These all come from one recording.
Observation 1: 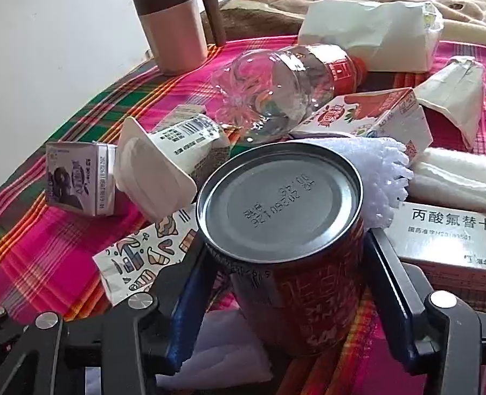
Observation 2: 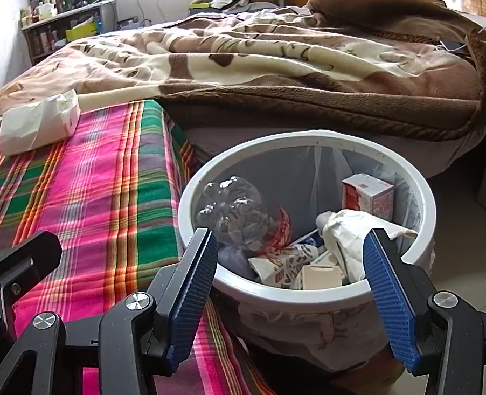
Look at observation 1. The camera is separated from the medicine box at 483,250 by twelve centimetres.
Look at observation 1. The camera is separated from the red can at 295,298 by ten centimetres.
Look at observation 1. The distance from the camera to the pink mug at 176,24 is thirty-eight centimetres.
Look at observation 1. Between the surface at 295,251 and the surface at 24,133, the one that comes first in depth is the surface at 295,251.
